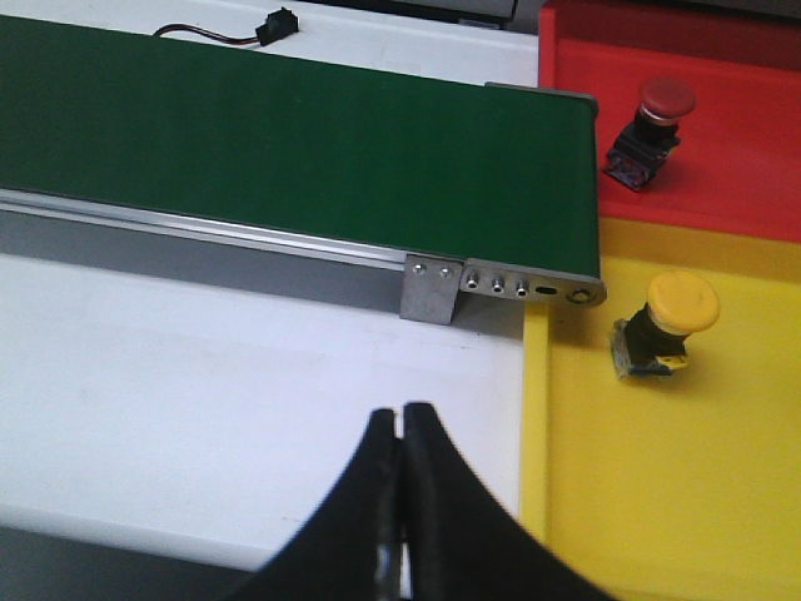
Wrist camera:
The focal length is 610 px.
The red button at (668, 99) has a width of 3.6 centimetres.
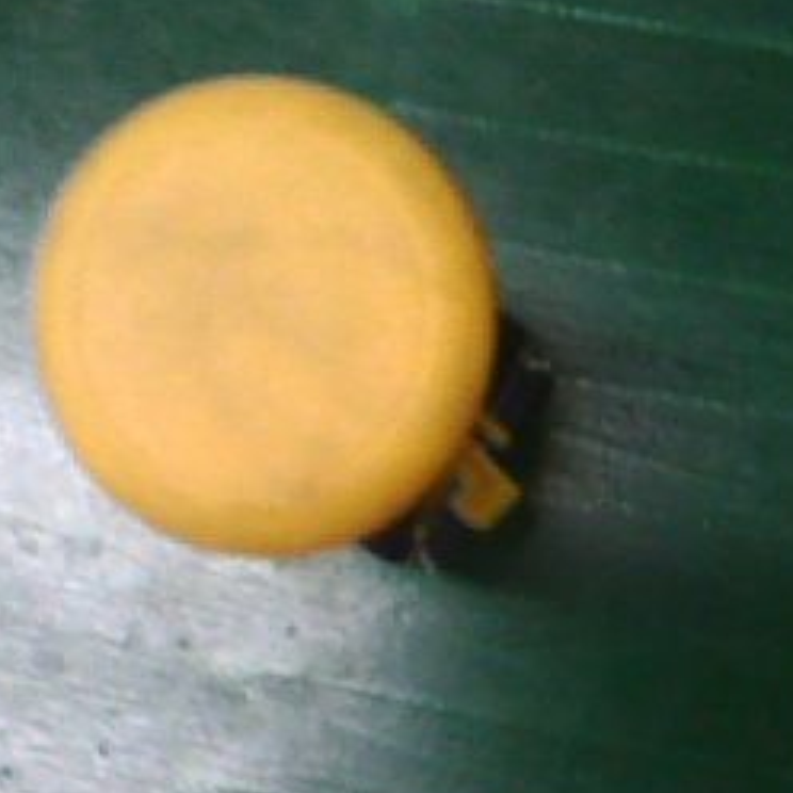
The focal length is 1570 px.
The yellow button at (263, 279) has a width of 3.9 centimetres.
